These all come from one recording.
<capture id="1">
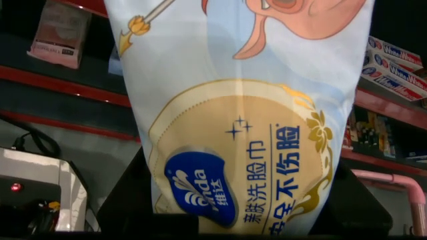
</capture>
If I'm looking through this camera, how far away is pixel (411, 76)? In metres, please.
0.488 m
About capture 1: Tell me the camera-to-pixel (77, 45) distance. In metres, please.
0.629 m
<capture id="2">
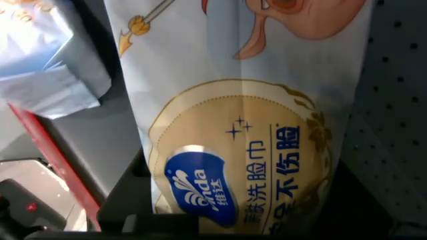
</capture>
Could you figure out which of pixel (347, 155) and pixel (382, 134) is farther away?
Pixel (347, 155)
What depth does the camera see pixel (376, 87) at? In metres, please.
0.242 m
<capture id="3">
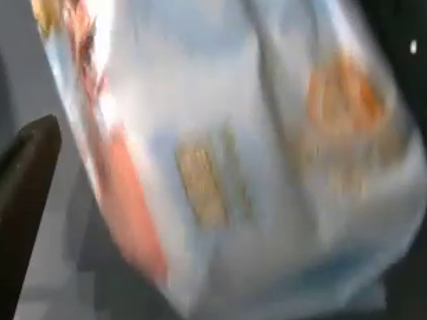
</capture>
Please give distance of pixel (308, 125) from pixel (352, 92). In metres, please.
0.016 m
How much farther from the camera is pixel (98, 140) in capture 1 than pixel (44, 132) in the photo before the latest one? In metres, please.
0.858 m
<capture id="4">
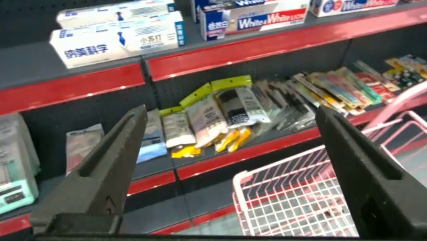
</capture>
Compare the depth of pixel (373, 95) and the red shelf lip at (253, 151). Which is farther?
Pixel (373, 95)
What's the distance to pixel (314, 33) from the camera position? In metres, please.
0.472 m
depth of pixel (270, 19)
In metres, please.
0.441 m
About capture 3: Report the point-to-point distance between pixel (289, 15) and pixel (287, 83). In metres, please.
0.018 m
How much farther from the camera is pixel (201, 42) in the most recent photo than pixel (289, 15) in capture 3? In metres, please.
0.308 m
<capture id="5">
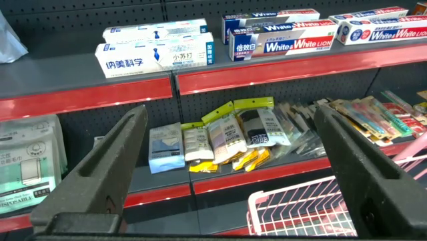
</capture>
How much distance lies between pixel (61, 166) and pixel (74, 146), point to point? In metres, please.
0.108 m
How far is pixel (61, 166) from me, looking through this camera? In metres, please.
0.736 m
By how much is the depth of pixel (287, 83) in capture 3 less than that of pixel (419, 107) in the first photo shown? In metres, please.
0.427 m
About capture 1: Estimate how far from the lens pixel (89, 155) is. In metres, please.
1.067 m
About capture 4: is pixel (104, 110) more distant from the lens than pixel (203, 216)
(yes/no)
No
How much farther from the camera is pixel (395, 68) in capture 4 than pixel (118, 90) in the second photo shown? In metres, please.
0.808 m
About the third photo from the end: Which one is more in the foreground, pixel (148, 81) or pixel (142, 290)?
Pixel (148, 81)
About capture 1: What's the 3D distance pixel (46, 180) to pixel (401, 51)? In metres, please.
1.195 m
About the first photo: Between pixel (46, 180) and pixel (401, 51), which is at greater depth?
Pixel (46, 180)
